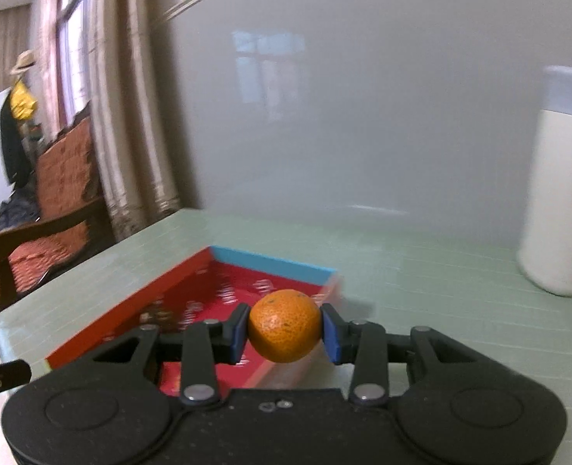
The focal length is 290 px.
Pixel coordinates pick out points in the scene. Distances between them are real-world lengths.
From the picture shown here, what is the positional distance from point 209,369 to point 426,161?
16.55 inches

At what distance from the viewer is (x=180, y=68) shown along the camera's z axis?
595mm

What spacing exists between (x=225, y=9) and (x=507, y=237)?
2.212 ft

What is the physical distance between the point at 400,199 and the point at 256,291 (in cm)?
27.2

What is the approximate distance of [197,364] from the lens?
0.067 meters

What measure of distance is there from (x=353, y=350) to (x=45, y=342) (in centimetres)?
38.5

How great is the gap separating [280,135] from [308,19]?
227 millimetres

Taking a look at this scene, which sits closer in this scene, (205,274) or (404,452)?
(404,452)

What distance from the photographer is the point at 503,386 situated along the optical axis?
47mm

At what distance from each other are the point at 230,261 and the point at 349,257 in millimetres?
160

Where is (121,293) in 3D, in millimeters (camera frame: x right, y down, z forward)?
(-236, 85, 359)

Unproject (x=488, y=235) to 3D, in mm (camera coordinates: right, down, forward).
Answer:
(307, 2, 362)

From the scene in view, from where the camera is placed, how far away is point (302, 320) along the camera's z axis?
107mm

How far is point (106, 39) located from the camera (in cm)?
50.4

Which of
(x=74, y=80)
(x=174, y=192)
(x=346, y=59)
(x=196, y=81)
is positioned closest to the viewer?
(x=346, y=59)

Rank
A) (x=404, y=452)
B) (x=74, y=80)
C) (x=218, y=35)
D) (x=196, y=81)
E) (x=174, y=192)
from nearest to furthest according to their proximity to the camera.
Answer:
(x=404, y=452) < (x=218, y=35) < (x=196, y=81) < (x=174, y=192) < (x=74, y=80)

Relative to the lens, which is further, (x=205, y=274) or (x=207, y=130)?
(x=207, y=130)

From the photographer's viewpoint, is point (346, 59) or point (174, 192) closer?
point (346, 59)

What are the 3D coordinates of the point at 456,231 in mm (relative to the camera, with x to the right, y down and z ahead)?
(265, -4, 393)

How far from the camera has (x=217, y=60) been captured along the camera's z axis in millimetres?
528

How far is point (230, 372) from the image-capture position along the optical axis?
225 mm

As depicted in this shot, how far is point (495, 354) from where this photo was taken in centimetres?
19.0

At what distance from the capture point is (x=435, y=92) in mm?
338
